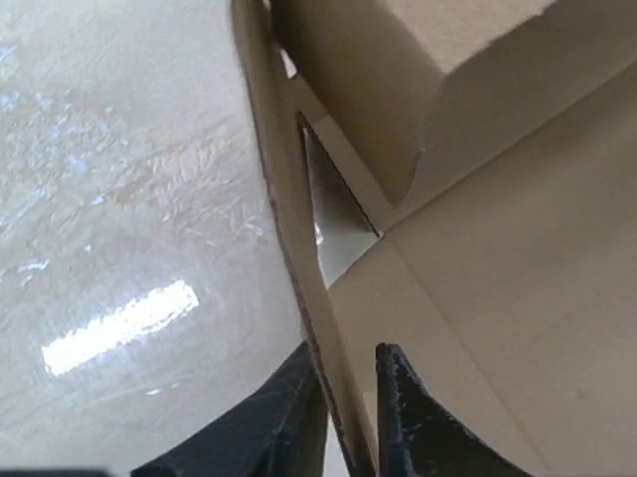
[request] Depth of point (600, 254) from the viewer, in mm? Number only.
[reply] 259
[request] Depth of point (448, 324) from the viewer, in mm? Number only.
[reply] 265
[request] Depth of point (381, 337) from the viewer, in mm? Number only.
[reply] 267
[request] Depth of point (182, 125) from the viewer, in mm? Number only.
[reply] 283
